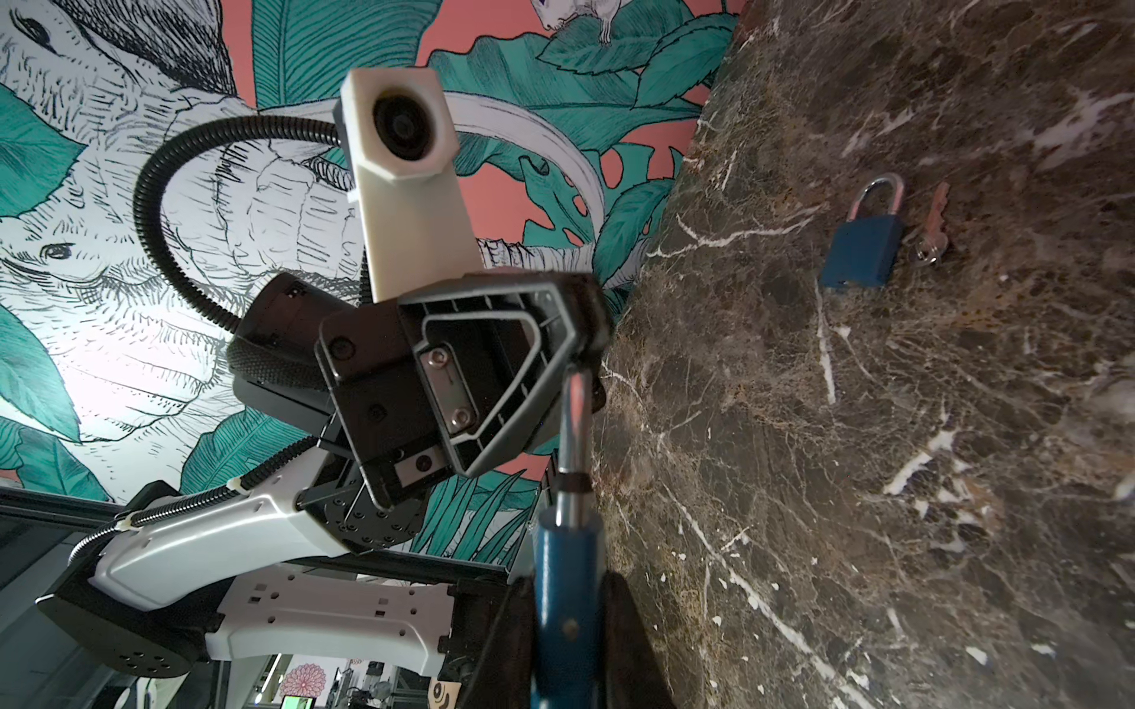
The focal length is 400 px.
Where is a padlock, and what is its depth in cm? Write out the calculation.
Pixel: (865, 244)
Opposite edges: (842, 224), (899, 243)
Apparent size = √((899 − 842)² + (243 − 224)²) = 60 px
Real size ≈ 3.3 cm
Distance from the camera = focal length × real size / apparent size = 400 × 3.3 / 60 = 22.0 cm
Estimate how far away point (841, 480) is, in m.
0.218
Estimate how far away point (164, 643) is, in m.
0.291
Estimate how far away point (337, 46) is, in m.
0.469
